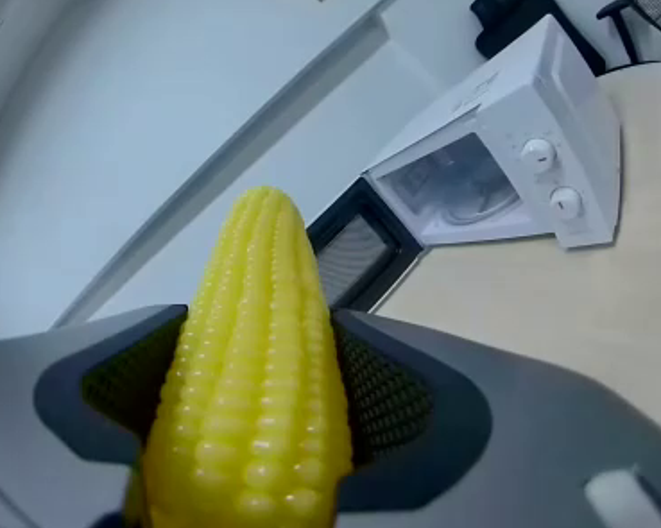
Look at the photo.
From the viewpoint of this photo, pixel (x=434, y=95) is 1.286 metres away.
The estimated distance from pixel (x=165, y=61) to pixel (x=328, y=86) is 0.922 metres.
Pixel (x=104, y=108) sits 1.034 metres from the camera.
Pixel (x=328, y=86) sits 1.239 metres from the camera.
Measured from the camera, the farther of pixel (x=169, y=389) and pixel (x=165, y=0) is pixel (x=165, y=0).
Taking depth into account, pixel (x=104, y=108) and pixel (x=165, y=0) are 0.751 metres apart.
